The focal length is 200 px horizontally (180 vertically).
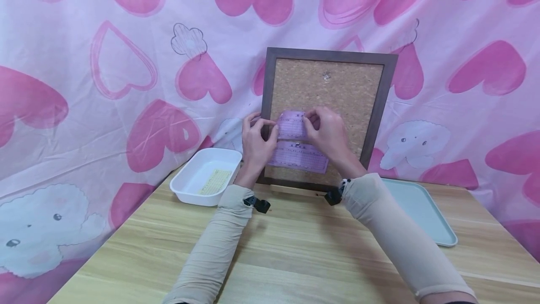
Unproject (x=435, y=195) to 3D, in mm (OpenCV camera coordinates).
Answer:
(520, 154, 614)

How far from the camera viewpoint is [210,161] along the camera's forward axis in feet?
2.27

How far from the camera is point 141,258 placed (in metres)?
0.43

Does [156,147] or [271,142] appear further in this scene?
[156,147]

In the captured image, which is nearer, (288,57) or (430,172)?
(288,57)

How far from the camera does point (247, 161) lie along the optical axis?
457 mm

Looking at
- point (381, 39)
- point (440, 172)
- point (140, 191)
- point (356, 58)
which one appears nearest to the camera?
point (356, 58)

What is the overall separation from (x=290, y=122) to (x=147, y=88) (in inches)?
15.02

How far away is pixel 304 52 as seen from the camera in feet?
1.53

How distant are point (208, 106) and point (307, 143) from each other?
0.34 m

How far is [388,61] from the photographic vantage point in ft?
1.47

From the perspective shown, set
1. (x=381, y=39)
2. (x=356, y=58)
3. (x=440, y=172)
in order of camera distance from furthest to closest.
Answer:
(x=440, y=172), (x=381, y=39), (x=356, y=58)

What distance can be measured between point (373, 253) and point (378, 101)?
1.305ft

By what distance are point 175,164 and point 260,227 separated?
38.4cm

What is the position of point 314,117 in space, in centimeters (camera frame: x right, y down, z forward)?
(11.4, -9.5, 49.6)

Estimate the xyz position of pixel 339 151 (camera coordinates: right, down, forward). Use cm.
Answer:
(14.9, 0.0, 41.7)

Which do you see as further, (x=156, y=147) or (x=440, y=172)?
(x=440, y=172)

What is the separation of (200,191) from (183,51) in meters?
0.43

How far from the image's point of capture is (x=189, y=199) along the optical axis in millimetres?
551

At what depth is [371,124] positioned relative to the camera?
493mm

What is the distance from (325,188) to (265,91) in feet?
1.12

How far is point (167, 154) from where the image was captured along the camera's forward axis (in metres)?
0.63

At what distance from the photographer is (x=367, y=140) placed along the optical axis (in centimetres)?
50.4
